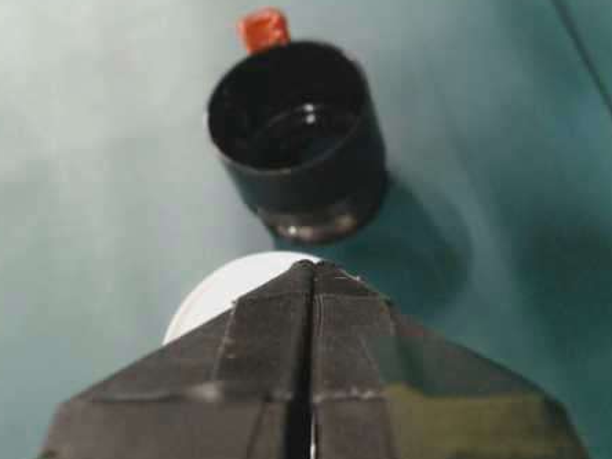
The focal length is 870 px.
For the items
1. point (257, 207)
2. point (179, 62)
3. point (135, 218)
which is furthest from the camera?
point (179, 62)

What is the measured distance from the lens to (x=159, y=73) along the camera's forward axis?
0.484 m

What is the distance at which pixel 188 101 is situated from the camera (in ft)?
1.533

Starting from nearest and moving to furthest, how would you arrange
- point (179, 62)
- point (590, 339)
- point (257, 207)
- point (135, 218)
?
point (590, 339) → point (257, 207) → point (135, 218) → point (179, 62)

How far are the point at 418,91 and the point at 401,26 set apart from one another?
0.155ft

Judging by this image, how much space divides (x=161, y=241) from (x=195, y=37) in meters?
0.135

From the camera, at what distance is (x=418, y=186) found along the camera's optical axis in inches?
15.76

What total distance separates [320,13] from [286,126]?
0.090 meters

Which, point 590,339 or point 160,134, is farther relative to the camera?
point 160,134

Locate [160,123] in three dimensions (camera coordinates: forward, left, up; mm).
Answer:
(464, 76, 56)

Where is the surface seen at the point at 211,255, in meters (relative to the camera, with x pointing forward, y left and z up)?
(0.408, 0.044, -0.012)

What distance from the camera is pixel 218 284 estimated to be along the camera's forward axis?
0.388 metres

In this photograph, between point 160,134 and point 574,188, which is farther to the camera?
point 160,134

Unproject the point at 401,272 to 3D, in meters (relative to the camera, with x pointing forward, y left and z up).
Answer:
(0.378, -0.042, -0.019)

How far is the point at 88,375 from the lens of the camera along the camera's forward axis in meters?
0.390

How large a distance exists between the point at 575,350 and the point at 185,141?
0.737ft

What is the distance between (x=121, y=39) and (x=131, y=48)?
0.012m

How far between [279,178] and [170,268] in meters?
0.088

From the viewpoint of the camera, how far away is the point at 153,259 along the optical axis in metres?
0.415

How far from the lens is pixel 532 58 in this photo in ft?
1.395

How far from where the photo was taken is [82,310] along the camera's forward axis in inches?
16.13

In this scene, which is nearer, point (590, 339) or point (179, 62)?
point (590, 339)

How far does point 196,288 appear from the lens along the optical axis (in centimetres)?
39.8
